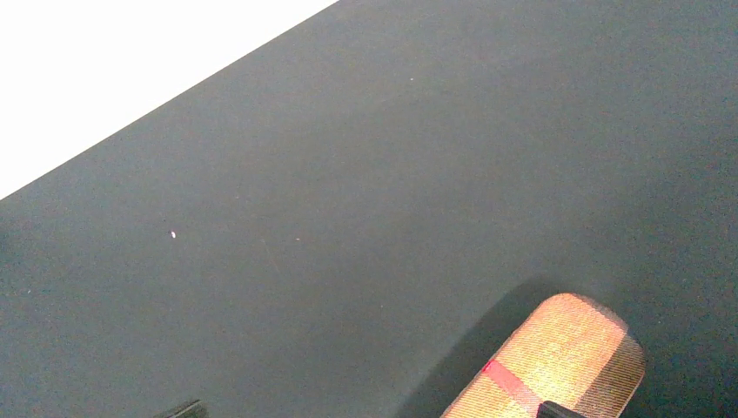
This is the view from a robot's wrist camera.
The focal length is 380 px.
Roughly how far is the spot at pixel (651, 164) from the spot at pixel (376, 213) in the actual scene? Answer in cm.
21
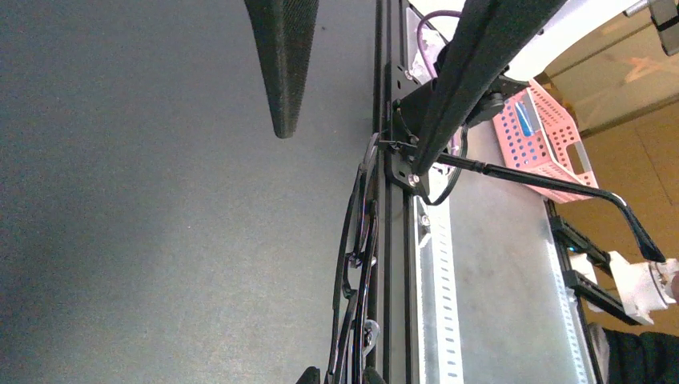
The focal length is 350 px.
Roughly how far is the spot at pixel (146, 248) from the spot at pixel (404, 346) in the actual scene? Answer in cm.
23
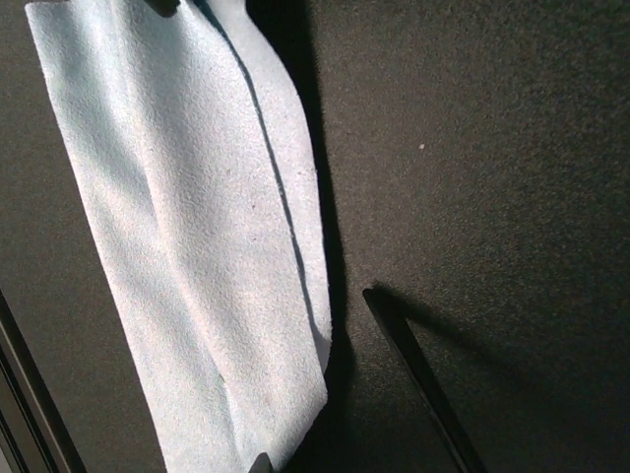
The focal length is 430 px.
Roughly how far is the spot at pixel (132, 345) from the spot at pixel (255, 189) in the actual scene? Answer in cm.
6
